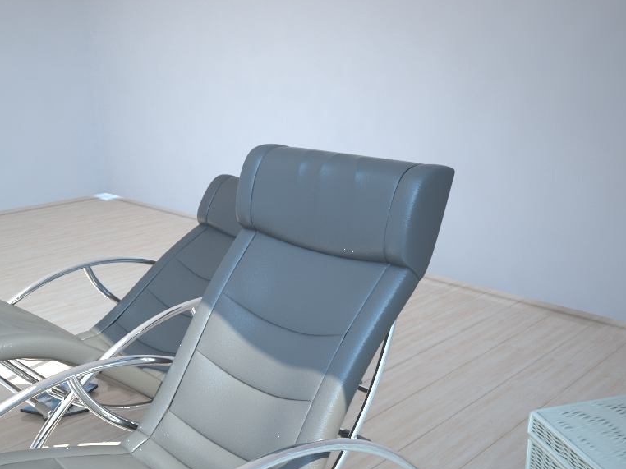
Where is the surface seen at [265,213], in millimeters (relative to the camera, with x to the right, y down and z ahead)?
(-152, -69, 2361)

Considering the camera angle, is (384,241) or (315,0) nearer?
(384,241)

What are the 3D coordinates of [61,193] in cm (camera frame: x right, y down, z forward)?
(-256, -42, 746)

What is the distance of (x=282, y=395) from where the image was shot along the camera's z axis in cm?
207

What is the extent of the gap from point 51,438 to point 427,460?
1558 millimetres

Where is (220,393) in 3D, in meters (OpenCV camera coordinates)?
(-0.28, 0.48, 2.20)

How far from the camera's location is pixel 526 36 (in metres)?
4.18

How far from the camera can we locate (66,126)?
291 inches

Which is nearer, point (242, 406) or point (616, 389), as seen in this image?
point (242, 406)

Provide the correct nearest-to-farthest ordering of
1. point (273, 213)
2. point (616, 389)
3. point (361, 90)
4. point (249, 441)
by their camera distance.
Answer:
point (249, 441)
point (273, 213)
point (616, 389)
point (361, 90)

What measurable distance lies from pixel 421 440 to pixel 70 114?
5662 millimetres

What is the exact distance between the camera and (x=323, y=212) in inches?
86.7

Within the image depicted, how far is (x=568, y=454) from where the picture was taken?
201 cm

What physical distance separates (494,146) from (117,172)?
4428 mm

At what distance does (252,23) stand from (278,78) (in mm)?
492

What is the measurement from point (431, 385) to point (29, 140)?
522 centimetres

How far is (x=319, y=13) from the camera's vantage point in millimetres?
5230

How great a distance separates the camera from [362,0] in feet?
16.2

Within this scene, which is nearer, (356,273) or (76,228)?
(356,273)

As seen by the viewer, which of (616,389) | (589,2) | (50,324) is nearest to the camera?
(50,324)

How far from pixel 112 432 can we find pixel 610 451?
2.02 m

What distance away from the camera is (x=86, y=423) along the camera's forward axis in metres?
3.16

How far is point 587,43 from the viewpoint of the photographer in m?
3.94
